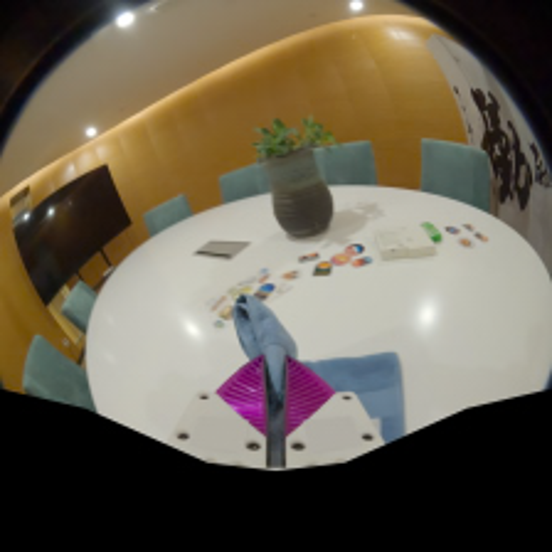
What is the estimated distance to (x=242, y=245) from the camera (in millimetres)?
831

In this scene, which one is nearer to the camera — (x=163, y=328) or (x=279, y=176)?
(x=163, y=328)

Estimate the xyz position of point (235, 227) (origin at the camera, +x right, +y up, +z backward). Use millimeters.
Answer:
(-205, 236, -1049)

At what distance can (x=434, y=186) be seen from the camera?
2.989ft

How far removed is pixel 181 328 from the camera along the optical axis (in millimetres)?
519

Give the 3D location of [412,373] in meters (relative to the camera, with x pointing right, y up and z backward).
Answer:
(0.202, -0.146, -0.247)

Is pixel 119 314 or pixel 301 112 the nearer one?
pixel 119 314

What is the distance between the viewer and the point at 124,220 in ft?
8.071

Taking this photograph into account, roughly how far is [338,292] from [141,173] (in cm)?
370.2

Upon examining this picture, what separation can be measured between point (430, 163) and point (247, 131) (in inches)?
98.93

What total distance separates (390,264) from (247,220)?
2.645 feet

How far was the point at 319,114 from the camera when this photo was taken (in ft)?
6.827

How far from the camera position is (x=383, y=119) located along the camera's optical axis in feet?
5.650

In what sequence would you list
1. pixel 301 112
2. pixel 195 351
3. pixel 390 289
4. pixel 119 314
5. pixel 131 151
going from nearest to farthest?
pixel 390 289 → pixel 195 351 → pixel 119 314 → pixel 301 112 → pixel 131 151

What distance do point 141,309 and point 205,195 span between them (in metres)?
2.953

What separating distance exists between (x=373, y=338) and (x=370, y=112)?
8.547 ft

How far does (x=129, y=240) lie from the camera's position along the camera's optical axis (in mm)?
3108

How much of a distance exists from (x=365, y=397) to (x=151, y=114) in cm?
410.5

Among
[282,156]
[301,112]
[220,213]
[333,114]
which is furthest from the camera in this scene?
[301,112]

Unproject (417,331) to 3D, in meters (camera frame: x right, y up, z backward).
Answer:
(0.240, -0.095, -0.299)

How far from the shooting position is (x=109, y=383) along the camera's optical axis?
40.8cm

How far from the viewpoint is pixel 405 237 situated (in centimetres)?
47.6

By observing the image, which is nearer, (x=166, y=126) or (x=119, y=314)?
(x=119, y=314)
